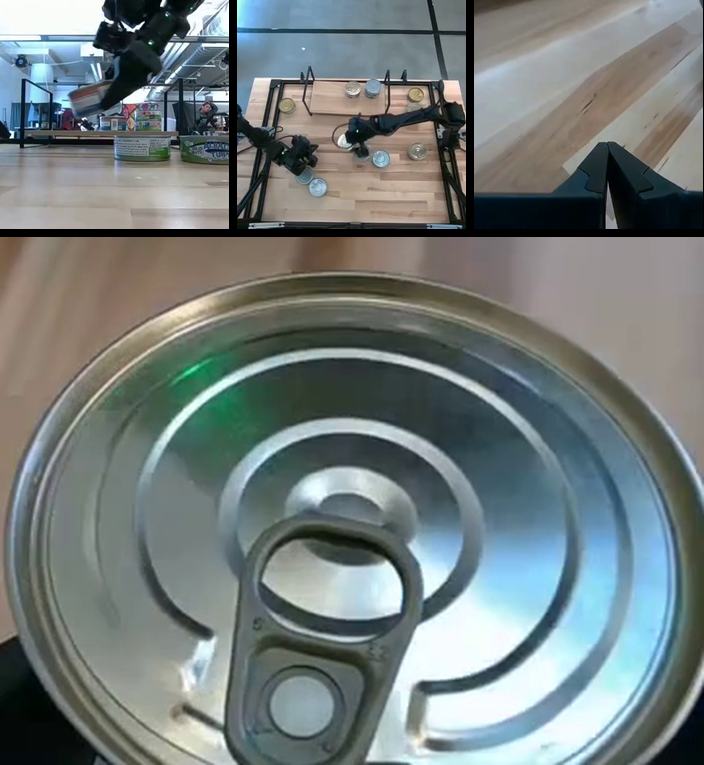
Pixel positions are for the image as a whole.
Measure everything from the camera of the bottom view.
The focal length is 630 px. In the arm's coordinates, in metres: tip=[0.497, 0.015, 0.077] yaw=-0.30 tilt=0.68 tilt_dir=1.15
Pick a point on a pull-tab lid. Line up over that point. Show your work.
Pull-tab lid: pixel (366, 557)
Spot straight below the gripper: (346, 619)
Offset right in the picture ≈ -0.004 m
Offset up in the picture ≈ 0.003 m
Picture right, in the arm's axes = (cos(yaw), sin(yaw)) = (cos(-0.30), sin(-0.30)) = (0.955, -0.296)
Picture up, in the arm's axes = (-sin(yaw), cos(yaw)) = (0.296, 0.955)
Move = offset right × picture right + offset up × picture up = -0.004 × (0.955, -0.296) + 0.003 × (0.296, 0.955) = (-0.003, 0.004) m
Target = tip + move = (0.497, 0.015) + (-0.003, 0.004) = (0.494, 0.019) m
Distance to move = √((-0.003)² + 0.004²) = 0.005 m
Lined up to begin with (within 0.02 m)? 0.005 < 0.02, so yes
